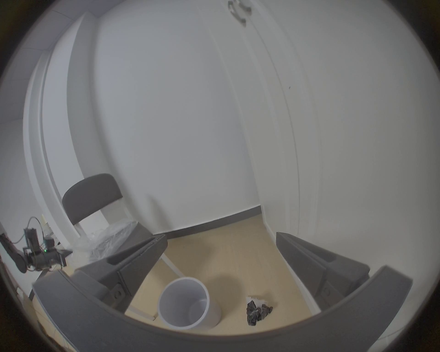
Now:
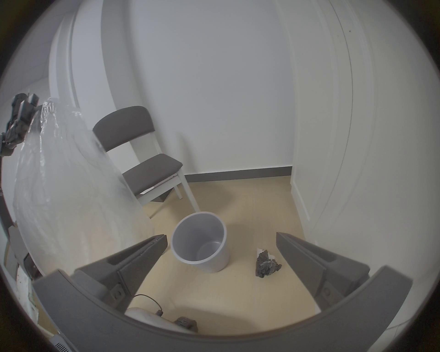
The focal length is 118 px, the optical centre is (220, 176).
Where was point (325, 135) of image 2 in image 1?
[278, 188]
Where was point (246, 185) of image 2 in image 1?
[222, 233]
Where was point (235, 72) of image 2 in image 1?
[191, 131]
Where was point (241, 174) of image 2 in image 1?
[215, 224]
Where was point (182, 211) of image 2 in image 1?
[163, 274]
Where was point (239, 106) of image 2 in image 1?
[200, 162]
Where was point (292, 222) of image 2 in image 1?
[274, 261]
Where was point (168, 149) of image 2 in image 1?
[139, 210]
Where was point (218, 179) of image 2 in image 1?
[194, 232]
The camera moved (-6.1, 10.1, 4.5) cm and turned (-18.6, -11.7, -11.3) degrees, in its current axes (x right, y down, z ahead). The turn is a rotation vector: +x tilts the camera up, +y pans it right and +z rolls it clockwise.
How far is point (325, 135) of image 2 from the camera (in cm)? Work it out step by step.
Same point in image 1: (278, 188)
Lens distortion: too large to triangulate
Depth ≈ 28.8 cm
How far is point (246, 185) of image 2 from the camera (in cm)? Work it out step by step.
Same point in image 1: (222, 233)
Lens distortion: small
With the camera's turn undone = (222, 233) rotated by (18.6, 11.7, 11.3) degrees = (238, 193)
Disparity in x = 238 - 246 = -8 px, too small to triangulate
Depth ≈ 97.0 cm
